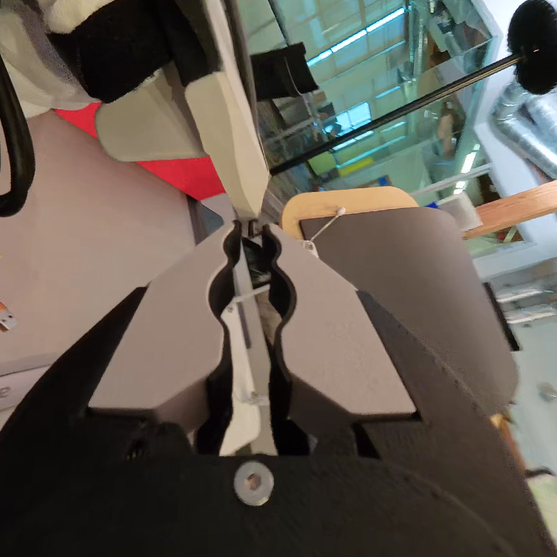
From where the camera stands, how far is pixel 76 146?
322mm

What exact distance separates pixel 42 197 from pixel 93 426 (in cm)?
28.9

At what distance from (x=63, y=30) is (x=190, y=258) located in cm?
7.8

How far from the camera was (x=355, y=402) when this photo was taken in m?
0.068

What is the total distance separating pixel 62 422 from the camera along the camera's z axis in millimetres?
60

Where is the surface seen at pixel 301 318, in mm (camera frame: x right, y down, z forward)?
(6, 10, 86)

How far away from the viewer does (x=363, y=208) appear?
0.448m

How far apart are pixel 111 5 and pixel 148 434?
116 mm

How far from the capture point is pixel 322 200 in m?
0.423

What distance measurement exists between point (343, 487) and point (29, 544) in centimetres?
4.4

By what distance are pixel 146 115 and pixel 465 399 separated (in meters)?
0.127

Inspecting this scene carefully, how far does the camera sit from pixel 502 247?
3646 millimetres

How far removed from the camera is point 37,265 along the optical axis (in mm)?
247

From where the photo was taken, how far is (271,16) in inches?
180.83

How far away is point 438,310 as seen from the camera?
1.503 feet

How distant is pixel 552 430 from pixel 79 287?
15.872ft

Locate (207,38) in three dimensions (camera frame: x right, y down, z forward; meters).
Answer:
(-0.022, -0.073, 0.092)

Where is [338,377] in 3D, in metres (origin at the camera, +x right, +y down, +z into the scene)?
(0.012, 0.021, 0.073)
